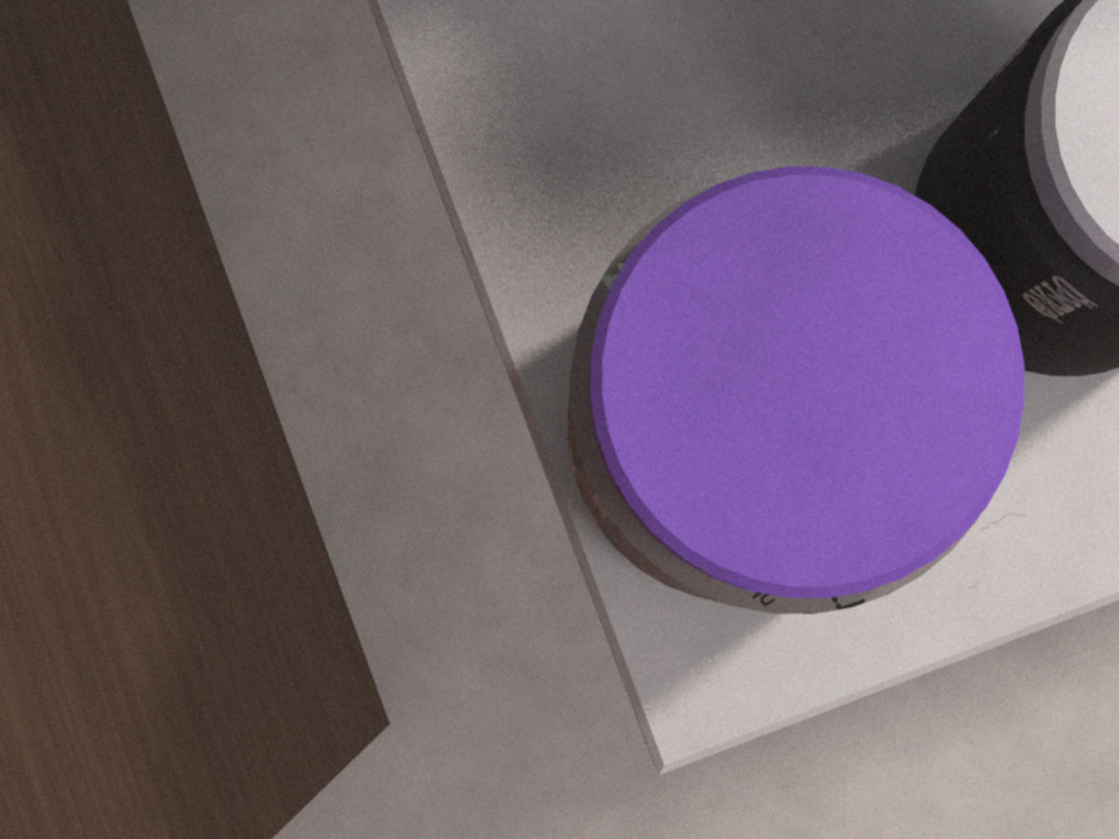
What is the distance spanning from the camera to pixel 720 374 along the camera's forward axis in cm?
29.5

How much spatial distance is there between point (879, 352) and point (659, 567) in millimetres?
56

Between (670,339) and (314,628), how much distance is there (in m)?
0.771

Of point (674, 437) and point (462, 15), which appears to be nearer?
point (674, 437)

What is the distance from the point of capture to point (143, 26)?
125.8cm

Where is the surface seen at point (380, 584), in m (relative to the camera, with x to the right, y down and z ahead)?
(-0.128, 0.118, 1.224)

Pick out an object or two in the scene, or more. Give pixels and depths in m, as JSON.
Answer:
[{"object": "jar", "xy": [794, 391], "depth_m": 0.295}]

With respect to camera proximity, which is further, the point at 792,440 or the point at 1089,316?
the point at 1089,316

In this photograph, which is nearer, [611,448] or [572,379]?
[611,448]

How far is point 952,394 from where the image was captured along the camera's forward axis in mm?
295

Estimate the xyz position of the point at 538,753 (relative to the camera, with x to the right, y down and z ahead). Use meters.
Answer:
(-0.015, 0.237, 1.214)

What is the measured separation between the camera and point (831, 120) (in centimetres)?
41.8

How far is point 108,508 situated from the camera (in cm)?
64.6

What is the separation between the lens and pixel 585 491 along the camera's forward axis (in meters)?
0.362

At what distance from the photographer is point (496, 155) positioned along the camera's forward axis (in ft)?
1.369

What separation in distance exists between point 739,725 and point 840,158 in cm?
14.0

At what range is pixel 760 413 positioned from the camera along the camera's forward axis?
29.5 centimetres

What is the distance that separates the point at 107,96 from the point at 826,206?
0.788 meters
